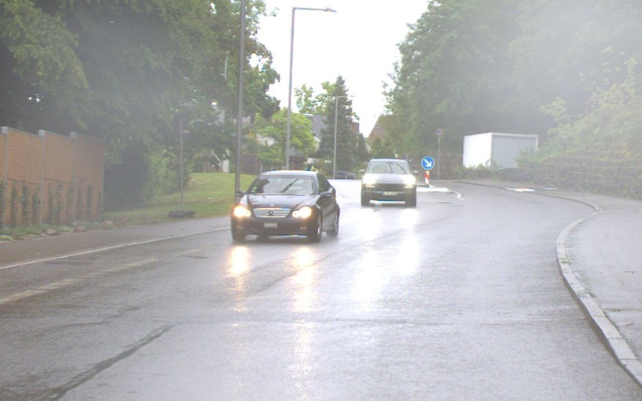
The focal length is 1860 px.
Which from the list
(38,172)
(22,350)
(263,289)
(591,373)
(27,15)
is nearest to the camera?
(591,373)

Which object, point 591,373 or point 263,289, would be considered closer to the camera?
point 591,373

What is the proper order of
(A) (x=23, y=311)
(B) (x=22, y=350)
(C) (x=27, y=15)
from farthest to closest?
(C) (x=27, y=15)
(A) (x=23, y=311)
(B) (x=22, y=350)

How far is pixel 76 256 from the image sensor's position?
28.5 m

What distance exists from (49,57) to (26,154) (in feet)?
11.2

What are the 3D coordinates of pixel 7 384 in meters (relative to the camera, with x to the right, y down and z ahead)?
(-2.15, 1.25, 12.86)

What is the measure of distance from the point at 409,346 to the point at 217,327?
2.46 m

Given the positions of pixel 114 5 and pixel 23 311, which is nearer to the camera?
pixel 23 311

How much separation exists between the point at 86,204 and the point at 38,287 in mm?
16300

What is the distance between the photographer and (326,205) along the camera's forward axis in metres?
36.6

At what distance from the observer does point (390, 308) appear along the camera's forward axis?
63.5 ft

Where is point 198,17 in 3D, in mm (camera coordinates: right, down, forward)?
(-2646, -3942, 40370)

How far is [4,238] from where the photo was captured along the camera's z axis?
30829 millimetres

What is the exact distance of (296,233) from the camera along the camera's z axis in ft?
119

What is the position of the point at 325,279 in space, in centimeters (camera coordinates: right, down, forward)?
(5, 102, 2441)

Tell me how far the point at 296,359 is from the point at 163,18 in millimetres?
25965

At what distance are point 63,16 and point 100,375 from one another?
24394 millimetres

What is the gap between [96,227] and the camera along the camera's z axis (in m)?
36.0

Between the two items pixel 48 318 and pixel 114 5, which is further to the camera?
pixel 114 5

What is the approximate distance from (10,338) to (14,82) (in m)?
25.2

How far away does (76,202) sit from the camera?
1476 inches

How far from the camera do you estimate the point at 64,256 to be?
92.9 feet

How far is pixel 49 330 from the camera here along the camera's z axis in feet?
54.9
